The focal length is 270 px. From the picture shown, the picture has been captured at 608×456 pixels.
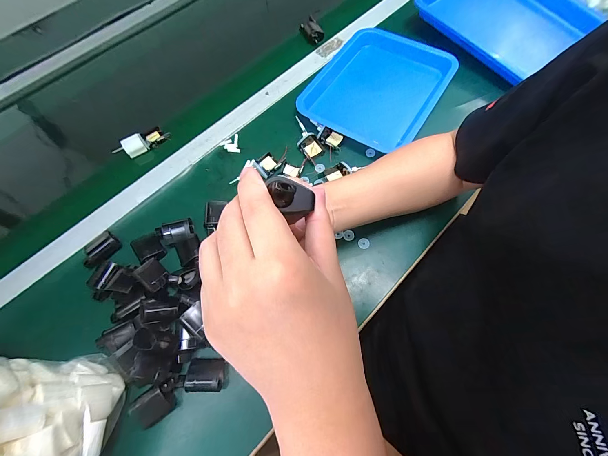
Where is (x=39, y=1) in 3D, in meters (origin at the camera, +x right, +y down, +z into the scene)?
(-0.539, -0.462, 0.555)

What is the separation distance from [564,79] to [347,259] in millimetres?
297

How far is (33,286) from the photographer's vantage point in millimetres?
416

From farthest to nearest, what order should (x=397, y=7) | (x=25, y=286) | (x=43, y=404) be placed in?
(x=397, y=7)
(x=25, y=286)
(x=43, y=404)

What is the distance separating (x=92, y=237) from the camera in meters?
0.444

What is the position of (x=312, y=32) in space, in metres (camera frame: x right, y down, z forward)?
(0.019, -0.442, 0.615)

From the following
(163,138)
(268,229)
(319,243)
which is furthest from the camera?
(163,138)

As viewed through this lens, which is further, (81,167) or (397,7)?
(81,167)

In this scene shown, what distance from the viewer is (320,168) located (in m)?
0.485

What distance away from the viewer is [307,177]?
0.470 m

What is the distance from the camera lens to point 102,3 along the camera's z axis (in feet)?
2.172

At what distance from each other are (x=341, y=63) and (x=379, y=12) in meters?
0.219

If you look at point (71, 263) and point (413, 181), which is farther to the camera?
point (71, 263)

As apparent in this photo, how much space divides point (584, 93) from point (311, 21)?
58.9 centimetres

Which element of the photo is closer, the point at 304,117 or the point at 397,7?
the point at 304,117

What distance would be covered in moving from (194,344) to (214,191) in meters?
0.249

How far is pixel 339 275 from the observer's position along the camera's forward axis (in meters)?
0.172

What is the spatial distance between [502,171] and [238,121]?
445 millimetres

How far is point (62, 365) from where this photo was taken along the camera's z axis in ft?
1.097

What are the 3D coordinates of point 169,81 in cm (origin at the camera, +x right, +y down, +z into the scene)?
(-56.8, -62.0, 115.4)

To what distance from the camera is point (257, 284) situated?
0.440ft

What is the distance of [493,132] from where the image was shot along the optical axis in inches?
11.79

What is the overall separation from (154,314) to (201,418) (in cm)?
19.3
